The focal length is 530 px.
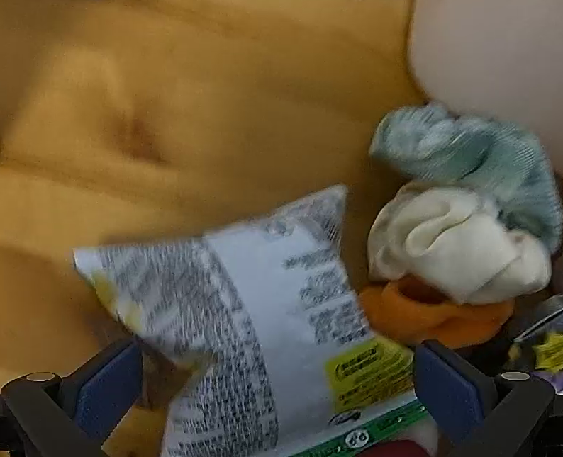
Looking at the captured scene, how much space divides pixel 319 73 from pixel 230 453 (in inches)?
6.54

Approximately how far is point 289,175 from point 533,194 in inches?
3.80

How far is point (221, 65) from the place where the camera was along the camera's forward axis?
22.1cm

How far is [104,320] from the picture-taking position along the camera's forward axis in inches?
7.06

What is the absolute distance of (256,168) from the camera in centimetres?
21.1

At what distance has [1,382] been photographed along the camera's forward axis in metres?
0.163

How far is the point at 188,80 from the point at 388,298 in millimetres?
121

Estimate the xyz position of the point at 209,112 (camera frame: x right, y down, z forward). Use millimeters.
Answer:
(-30, -48, 213)

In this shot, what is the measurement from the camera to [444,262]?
168mm

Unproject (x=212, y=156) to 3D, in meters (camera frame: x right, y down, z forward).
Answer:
(-0.027, -0.029, 0.208)

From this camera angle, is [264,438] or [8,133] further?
[8,133]

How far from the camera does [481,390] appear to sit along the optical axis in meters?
0.101

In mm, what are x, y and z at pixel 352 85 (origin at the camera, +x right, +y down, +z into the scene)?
(32, -66, 236)

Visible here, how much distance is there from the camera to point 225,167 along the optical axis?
208 mm

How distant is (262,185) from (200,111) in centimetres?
4.0

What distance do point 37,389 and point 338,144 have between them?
0.547 feet

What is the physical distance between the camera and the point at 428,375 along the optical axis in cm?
12.3

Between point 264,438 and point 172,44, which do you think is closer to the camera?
point 264,438

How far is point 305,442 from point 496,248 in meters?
0.087

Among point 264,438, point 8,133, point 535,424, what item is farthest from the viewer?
point 8,133

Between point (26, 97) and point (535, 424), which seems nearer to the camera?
point (535, 424)

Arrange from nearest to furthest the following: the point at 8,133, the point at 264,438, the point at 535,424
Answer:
the point at 535,424, the point at 264,438, the point at 8,133

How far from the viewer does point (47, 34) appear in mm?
203
